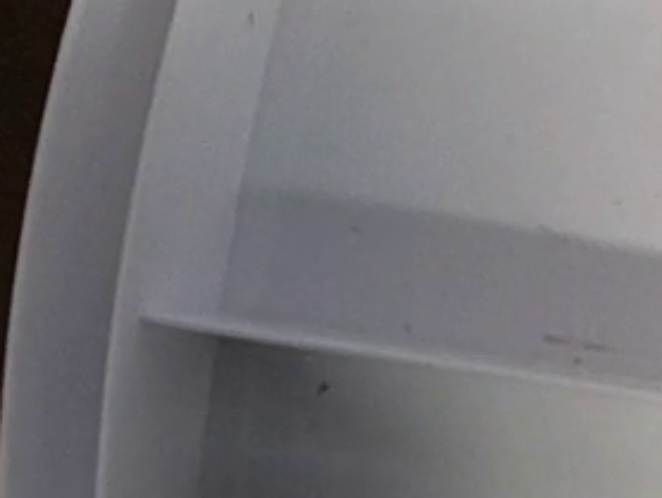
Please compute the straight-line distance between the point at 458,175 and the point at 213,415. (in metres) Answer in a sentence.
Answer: Taking depth into account, the point at 458,175 and the point at 213,415 are 0.056 m apart.
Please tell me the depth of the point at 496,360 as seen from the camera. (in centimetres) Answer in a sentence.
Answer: The point at 496,360 has a depth from the camera of 12.2 cm.
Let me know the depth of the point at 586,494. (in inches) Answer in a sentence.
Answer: The z-distance from the camera to the point at 586,494 is 4.7 in.
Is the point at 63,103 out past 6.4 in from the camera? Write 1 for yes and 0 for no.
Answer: 0
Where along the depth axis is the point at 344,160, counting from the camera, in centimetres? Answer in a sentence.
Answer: In this image, the depth of the point at 344,160 is roughly 13.1 cm.
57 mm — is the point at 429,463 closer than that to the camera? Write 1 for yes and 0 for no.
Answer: 0
